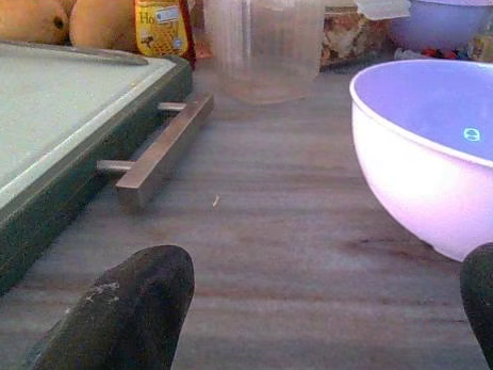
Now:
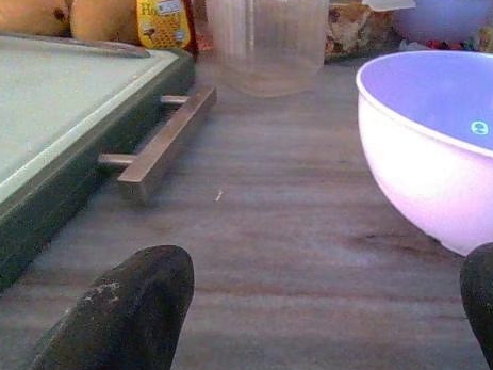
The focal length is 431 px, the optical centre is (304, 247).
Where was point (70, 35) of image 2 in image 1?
[69, 43]
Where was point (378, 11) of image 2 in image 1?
[373, 19]
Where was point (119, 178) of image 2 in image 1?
[117, 184]
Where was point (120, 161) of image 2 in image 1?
[119, 167]
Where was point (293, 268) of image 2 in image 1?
[288, 272]
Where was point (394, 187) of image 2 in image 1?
[387, 193]
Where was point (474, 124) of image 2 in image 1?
[466, 130]
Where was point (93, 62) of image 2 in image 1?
[91, 69]
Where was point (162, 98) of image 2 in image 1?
[159, 105]
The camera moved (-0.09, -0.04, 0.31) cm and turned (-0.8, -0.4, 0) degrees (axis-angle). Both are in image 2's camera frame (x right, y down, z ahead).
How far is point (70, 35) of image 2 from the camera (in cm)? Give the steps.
Same point in image 1: (69, 43)
Lens distortion: small
With the camera's turn undone = (69, 43) rotated by (0.8, 0.4, 0) degrees = (71, 36)
Disparity in x = 71 − 70 = 1 px, too small to triangulate
Estimated depth ≈ 36.6 cm
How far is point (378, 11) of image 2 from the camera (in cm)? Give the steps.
Same point in image 1: (373, 19)
Lens distortion: small
With the camera's turn undone = (373, 19) rotated by (0.8, 0.4, 0) degrees = (377, 11)
Disparity in x = 377 − 378 = -1 px, too small to triangulate
Estimated depth ≈ 38.7 cm
